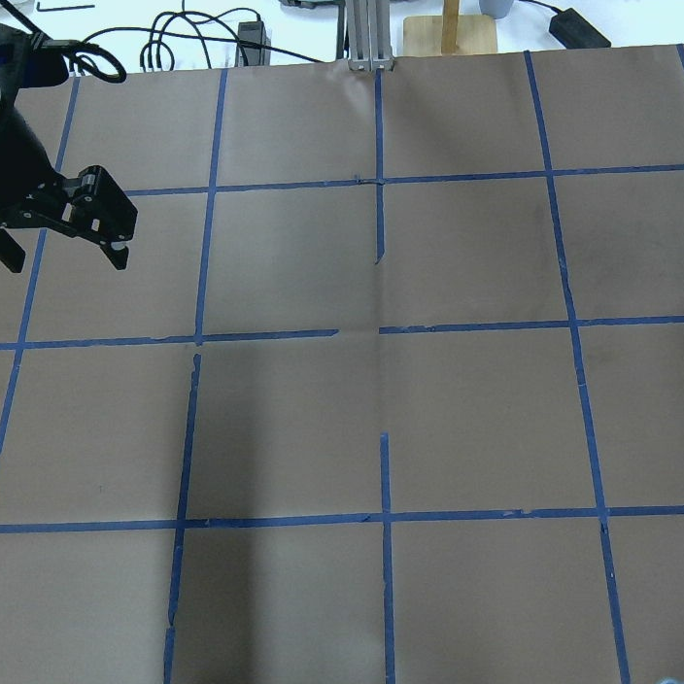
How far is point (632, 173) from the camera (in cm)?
96.0
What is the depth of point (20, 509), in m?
0.811
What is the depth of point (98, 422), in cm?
85.5
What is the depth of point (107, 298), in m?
0.928
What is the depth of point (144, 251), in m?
0.953
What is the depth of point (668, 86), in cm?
102.6
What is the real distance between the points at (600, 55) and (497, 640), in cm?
86.2
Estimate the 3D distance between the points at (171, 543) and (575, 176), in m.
0.724
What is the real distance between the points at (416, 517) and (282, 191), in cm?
50.0
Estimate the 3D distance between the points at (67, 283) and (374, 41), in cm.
56.8
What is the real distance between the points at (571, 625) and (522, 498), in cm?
14.1
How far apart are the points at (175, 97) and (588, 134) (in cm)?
63.6
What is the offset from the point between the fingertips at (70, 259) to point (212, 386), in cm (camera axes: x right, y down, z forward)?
5.6, 12.7, 28.7
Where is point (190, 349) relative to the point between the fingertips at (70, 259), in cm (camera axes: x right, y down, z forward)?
2.3, 8.0, 30.9
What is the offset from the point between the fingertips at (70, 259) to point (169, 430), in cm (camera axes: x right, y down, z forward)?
0.7, 18.1, 26.6
